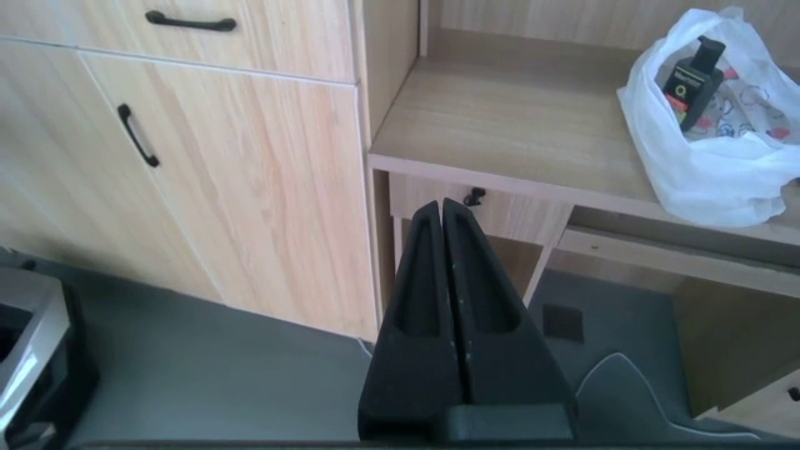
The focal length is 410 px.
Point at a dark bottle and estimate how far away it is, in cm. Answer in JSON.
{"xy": [695, 79], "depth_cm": 52.3}
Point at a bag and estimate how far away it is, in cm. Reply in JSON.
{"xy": [720, 169], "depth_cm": 42.2}
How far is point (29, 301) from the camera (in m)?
0.802
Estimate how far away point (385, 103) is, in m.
0.573
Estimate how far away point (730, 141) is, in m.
0.425
